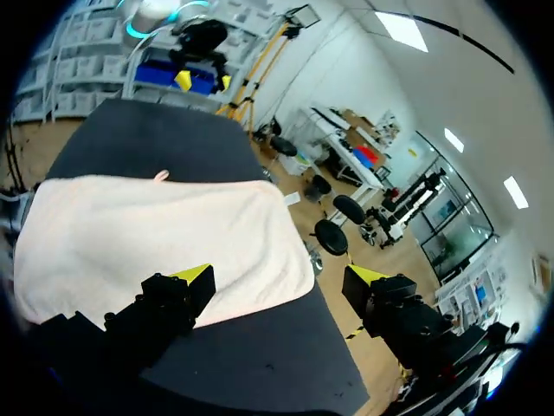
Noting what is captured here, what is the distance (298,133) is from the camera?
8.662ft

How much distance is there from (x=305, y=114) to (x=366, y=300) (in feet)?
8.805

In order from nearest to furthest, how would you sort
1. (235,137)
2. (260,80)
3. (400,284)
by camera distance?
(400,284) → (235,137) → (260,80)

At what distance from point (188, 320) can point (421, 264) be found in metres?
4.145

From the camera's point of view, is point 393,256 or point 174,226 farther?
point 393,256

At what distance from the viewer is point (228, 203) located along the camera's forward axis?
423mm

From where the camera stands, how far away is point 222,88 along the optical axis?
32.7 cm

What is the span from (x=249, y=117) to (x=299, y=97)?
0.768m

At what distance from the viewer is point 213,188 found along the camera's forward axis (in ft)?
1.397

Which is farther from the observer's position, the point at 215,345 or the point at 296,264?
the point at 296,264

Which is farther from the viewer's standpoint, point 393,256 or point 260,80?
point 393,256

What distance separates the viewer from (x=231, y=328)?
247 mm

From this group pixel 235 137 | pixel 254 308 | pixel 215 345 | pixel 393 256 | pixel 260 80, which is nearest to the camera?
pixel 215 345

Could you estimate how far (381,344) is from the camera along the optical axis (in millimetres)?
1126

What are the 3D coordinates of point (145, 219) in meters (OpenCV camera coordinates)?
(-0.263, 0.027, 0.283)

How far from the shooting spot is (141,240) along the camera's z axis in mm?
255

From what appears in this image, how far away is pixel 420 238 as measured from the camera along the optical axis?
3.433m

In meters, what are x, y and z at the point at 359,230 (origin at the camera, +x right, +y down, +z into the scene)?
(1.043, 0.336, 2.257)

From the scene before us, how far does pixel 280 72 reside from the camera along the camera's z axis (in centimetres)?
189.2

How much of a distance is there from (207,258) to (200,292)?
24.9 cm

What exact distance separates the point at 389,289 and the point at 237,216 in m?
0.382

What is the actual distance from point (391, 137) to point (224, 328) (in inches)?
171.10

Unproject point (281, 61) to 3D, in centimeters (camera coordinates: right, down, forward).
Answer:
(0.7, -181.3, 176.5)
